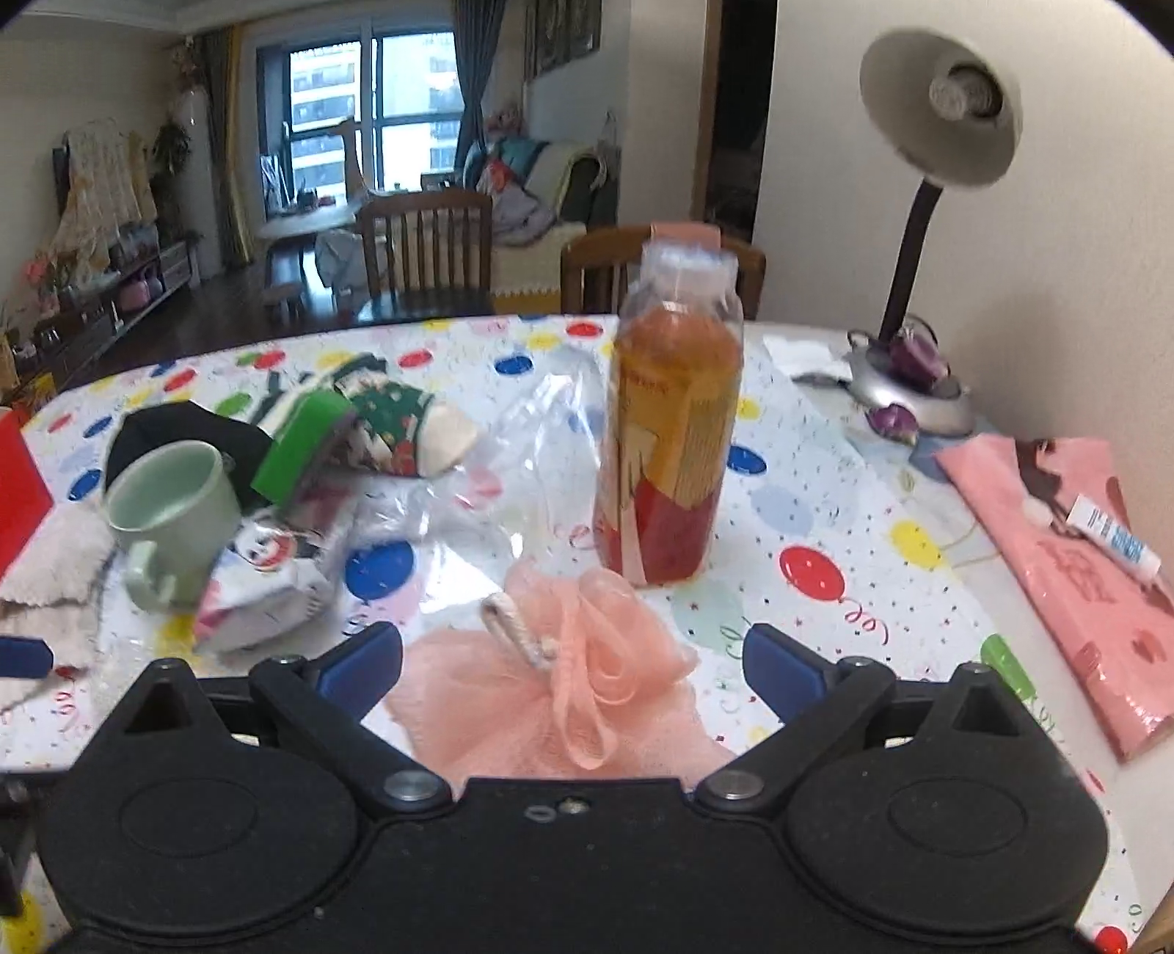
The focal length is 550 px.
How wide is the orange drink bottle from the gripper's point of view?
Around 6.4 centimeters
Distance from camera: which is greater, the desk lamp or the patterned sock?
The desk lamp
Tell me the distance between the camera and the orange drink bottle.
Around 25.6 centimeters
